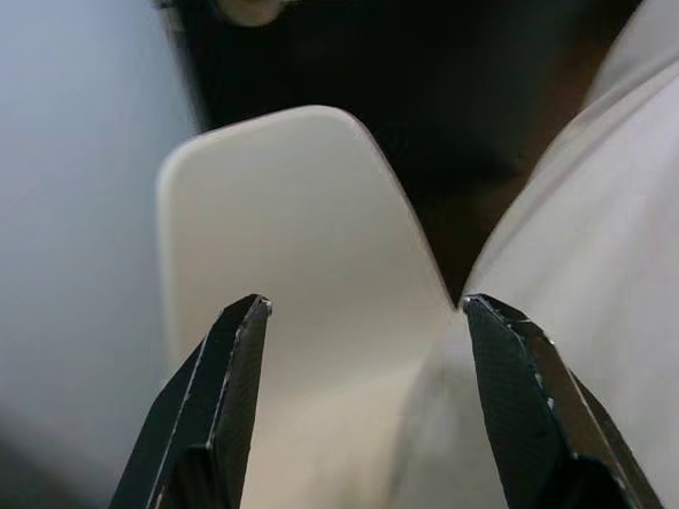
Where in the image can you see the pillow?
(610,239)

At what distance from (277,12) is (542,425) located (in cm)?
43.3

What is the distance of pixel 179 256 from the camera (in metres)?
0.465

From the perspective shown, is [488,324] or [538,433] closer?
[538,433]

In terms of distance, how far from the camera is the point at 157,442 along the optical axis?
67 mm

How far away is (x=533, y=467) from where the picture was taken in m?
0.075

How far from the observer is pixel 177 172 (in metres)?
0.455

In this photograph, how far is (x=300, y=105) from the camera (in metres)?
0.492

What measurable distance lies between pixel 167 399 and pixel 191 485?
0.014m

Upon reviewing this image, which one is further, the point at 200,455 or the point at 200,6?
the point at 200,6

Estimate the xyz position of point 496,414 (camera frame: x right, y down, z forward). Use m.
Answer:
(0.029, 0.030, 0.088)

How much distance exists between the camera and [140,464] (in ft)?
0.211

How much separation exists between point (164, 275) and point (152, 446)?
0.423m

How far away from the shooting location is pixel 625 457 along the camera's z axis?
69 millimetres

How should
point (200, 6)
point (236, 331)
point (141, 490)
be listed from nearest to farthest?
point (141, 490) < point (236, 331) < point (200, 6)

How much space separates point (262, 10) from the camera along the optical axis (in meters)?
0.411

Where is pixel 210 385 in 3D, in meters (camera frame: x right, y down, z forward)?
(-0.021, 0.021, 0.075)
